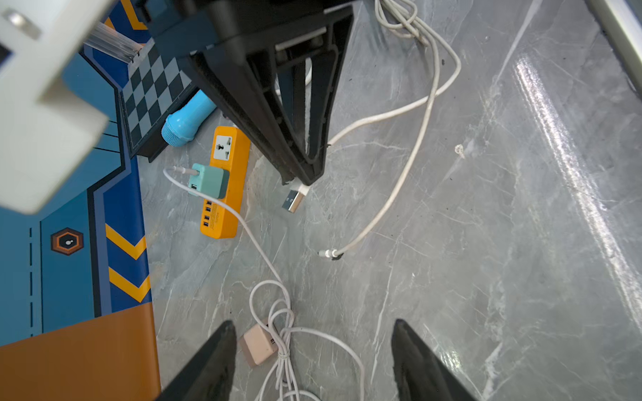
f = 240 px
Input: Say which is more distant from the camera: the spot at pixel <246, 356> or the spot at pixel <372, 260>.
Output: the spot at pixel <246, 356>
Input: How much greater is the camera distance to the spot at pixel <105, 146> than to the spot at pixel <514, 181> (metres)?
Output: 0.300 meters
Input: Give the depth of the spot at pixel <457, 258> relative to the camera. (Unit: metres)
Output: 0.239 meters
Input: Tell me the distance from the viewpoint to the spot at pixel <35, 245>. (Unit: metres)
Output: 0.387 meters
Input: From this vantage point, how far off is the spot at pixel <154, 168> (metres)?
Output: 0.497 meters
